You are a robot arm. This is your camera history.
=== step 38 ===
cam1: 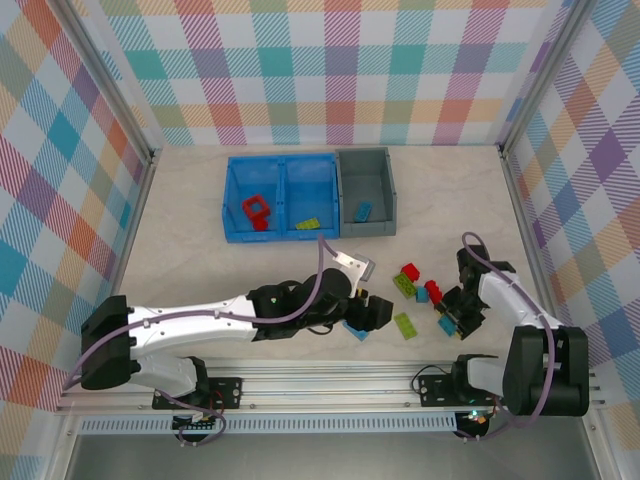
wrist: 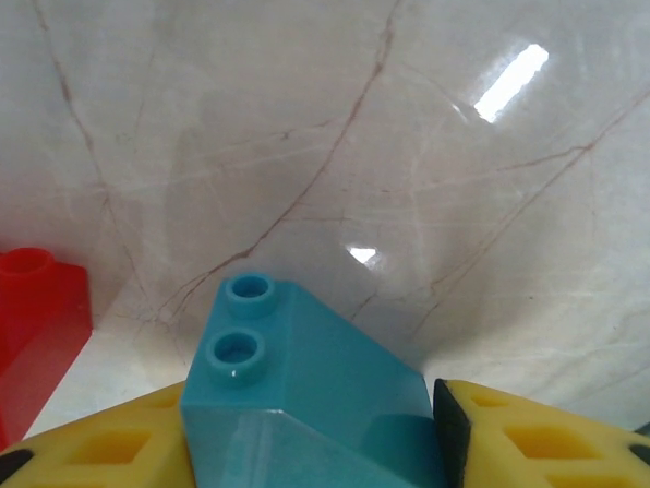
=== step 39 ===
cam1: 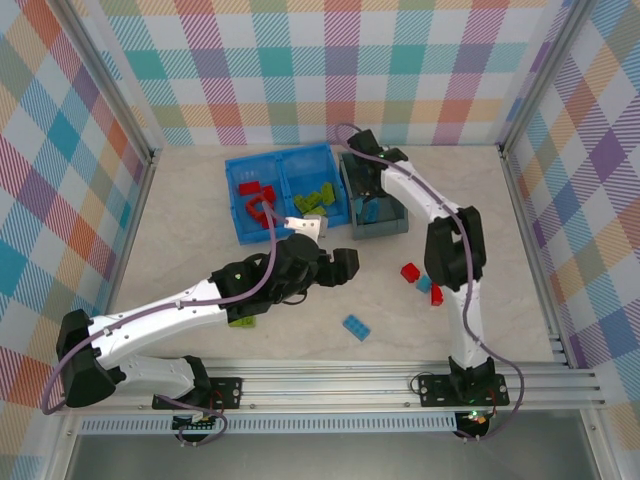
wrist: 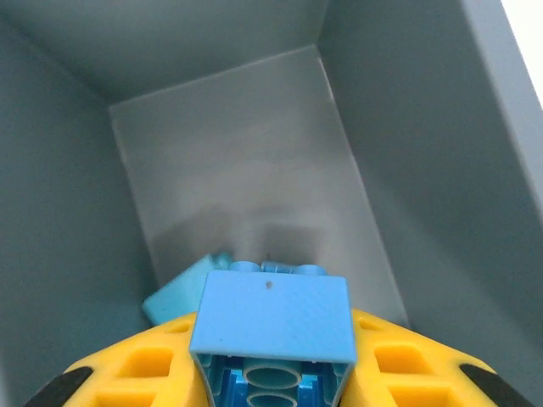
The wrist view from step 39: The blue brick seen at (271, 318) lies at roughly 6.2 cm from the camera.
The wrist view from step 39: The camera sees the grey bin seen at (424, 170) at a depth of 12.5 cm.
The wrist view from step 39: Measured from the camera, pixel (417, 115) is 11.9 cm away.
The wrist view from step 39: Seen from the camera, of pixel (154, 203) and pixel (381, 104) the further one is pixel (154, 203).
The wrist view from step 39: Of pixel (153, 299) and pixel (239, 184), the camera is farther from pixel (239, 184).
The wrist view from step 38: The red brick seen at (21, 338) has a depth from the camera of 7.1 cm.
